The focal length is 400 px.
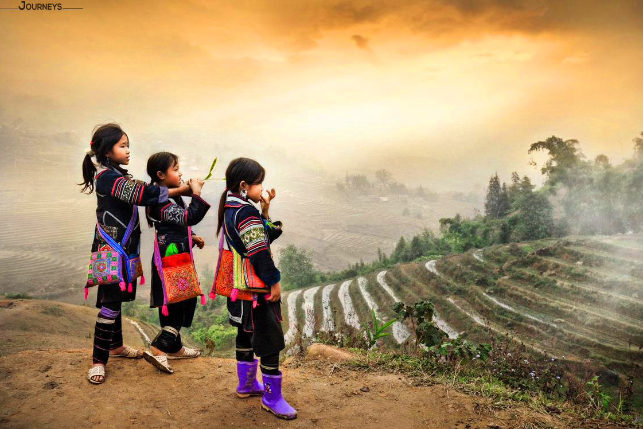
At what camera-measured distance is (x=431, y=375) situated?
3.27m

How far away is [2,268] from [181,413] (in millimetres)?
20119

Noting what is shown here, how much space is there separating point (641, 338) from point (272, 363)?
1831cm

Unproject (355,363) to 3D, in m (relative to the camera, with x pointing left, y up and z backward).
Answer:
(-0.29, -1.28, -3.51)

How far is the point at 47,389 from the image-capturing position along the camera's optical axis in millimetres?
2493

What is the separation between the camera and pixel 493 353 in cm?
412

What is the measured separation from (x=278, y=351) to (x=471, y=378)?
1663 millimetres

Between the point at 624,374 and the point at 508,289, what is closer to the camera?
the point at 624,374

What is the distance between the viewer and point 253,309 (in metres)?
2.47

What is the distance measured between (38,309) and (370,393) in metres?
8.03

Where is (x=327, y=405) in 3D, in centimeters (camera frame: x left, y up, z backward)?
(-4, -130, -277)

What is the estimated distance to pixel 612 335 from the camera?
16.4 metres

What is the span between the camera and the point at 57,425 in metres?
2.15

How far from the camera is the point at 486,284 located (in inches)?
906

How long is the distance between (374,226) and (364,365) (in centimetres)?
5030

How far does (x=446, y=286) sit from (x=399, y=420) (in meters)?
22.7

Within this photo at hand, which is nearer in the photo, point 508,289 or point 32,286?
point 32,286

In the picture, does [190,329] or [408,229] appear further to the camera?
[408,229]

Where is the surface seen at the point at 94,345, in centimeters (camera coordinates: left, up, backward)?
(151, -87, -265)

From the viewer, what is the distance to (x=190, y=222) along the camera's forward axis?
2.59 meters

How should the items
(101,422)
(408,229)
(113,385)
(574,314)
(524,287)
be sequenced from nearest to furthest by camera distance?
1. (101,422)
2. (113,385)
3. (574,314)
4. (524,287)
5. (408,229)

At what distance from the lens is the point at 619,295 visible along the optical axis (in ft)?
60.4

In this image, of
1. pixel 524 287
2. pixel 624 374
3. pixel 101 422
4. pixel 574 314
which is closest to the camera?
pixel 101 422
